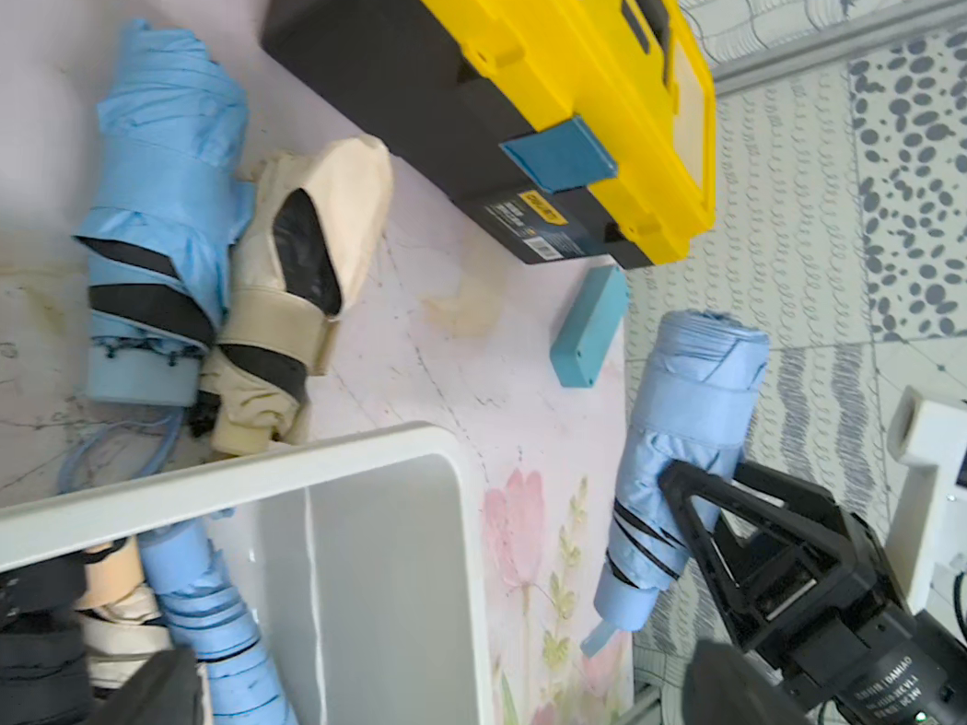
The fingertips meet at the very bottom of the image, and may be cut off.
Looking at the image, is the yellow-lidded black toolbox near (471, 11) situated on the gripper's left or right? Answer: right
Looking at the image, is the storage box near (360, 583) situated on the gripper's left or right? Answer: left
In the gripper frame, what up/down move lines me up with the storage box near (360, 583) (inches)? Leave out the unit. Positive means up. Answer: -6.5
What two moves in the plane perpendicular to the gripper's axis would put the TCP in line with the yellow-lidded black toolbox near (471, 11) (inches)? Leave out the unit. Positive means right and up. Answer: [0.6, 3.2]
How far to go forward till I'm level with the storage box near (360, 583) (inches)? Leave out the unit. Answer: 6.6
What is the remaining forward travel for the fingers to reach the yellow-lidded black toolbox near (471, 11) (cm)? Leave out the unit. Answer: 28.8
